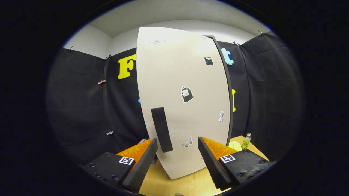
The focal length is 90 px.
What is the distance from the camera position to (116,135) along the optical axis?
0.755 meters

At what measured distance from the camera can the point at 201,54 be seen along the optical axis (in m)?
0.252

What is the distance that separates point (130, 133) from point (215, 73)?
972mm

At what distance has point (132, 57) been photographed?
0.729m

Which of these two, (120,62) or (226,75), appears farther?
(120,62)

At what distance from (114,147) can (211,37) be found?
4.373 ft

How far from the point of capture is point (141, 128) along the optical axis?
2.667ft

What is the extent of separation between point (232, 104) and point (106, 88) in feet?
3.529

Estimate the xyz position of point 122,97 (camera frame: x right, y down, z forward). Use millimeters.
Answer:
(-543, -43, 780)

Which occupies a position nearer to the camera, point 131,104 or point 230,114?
point 230,114

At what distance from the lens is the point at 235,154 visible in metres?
0.064

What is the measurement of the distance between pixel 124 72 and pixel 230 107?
930 millimetres

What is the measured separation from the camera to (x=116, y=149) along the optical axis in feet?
2.372

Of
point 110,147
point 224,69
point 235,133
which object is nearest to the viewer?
point 224,69

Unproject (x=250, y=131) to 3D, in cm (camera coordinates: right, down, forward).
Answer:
(90.7, 42.8, 76.6)

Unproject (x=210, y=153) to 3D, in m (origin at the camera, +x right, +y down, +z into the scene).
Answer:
(0.041, 0.074, 0.088)

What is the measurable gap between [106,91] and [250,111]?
165.5cm

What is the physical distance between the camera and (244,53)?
710 millimetres

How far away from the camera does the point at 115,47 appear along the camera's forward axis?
2.352 feet

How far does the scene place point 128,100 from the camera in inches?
31.16

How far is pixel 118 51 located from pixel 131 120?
0.934 meters

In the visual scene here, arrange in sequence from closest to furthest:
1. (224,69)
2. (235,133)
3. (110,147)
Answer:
1. (224,69)
2. (110,147)
3. (235,133)

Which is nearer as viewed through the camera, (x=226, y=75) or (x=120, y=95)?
(x=226, y=75)
